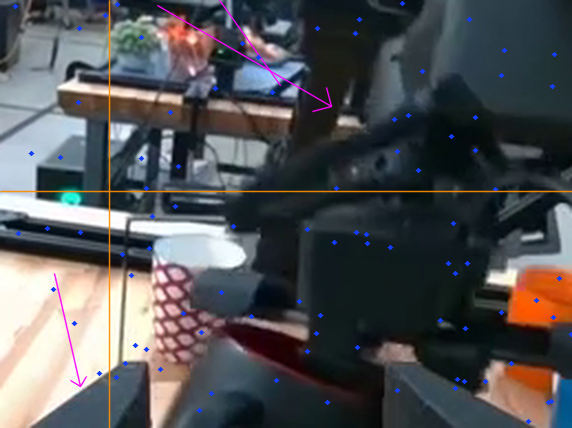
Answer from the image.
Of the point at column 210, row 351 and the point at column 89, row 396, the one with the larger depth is the point at column 210, row 351.
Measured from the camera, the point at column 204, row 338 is 0.632 m away.
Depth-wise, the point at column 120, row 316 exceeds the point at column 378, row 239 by 0.467 m.
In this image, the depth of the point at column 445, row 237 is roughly 0.251 m.
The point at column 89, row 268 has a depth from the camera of 0.821 m.
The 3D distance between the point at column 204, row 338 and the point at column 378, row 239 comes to 0.404 m.
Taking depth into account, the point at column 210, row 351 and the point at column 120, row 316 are 0.436 m apart.
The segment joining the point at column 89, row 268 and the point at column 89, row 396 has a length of 0.764 m.
